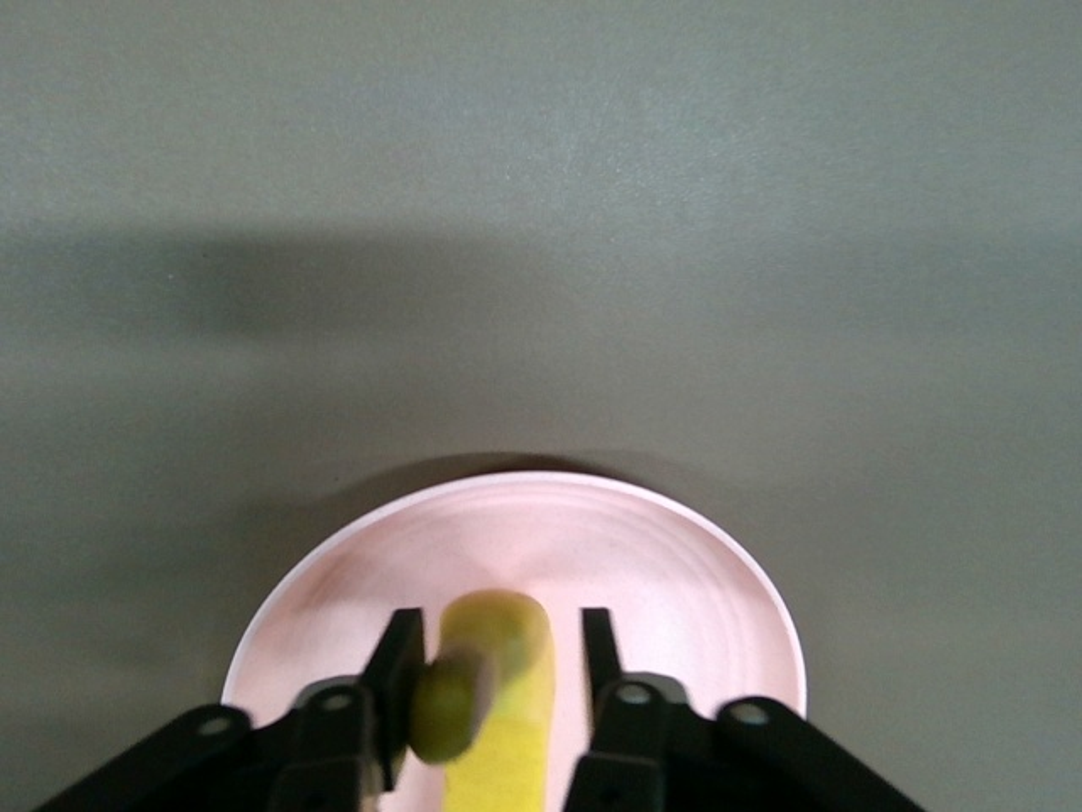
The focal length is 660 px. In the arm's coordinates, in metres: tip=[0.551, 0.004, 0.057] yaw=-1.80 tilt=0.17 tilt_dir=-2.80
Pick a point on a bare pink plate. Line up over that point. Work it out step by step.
Bare pink plate: at (568, 540)
Going straight down, the gripper lands at: (501, 647)
Gap right in the picture ≈ 0.024 m
Gap up in the picture ≈ 0.002 m
Picture right, in the arm's axes = (cos(yaw), sin(yaw)) = (cos(-1.80), sin(-1.80)) = (-0.227, -0.974)
Picture up, in the arm's axes = (-sin(yaw), cos(yaw)) = (0.974, -0.227)
Move = gap right · picture right + gap up · picture up = 0.024 · (-0.227, -0.974) + 0.002 · (0.974, -0.227) = (-0.004, -0.024) m
Target = tip + move = (0.551, 0.004) + (-0.004, -0.024) = (0.547, -0.020) m
Length of the move = √((-0.004)² + (-0.024)²) = 0.024 m
Lined up already (within 0.02 m)? 0.024 ≥ 0.02, so no
